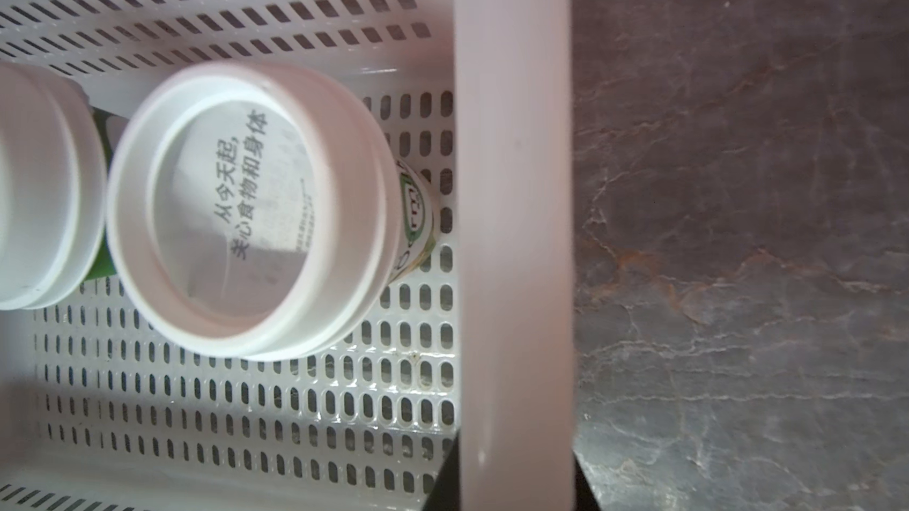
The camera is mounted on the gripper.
[request] Is the left half of the image free of the yogurt cup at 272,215?
[reply] no
[request] To set a cup down right next to the yogurt cup, which side of the image should it go on, left or right?
[reply] left
[request] Suppose the picture is rotated 270 degrees counterclockwise. Is the white perforated basket at 175,457 then in the top or bottom half?
[reply] top
